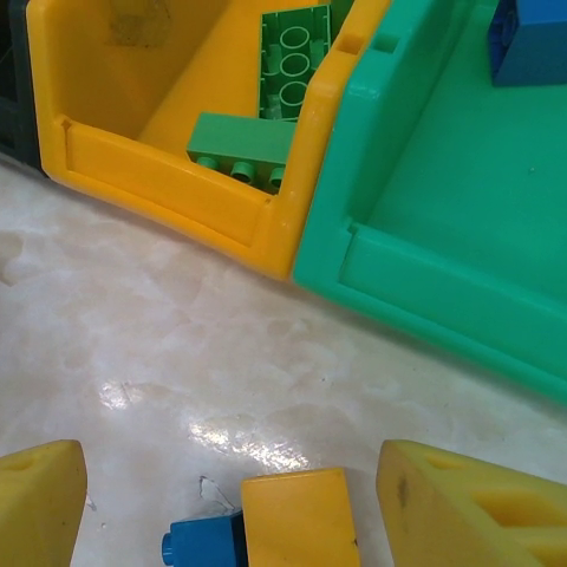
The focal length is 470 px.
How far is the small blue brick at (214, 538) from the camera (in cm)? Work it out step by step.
True size ≈ 2.6 cm
Edges: (163, 538), (245, 538)
Apparent size = 245 - 163 = 82 px
Distance from the camera = focal length * true size / apparent size = 470 * 2.6 / 82 = 14.9 cm
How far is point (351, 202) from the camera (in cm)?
14.1
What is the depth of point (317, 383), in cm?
17.8
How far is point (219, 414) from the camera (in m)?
0.182
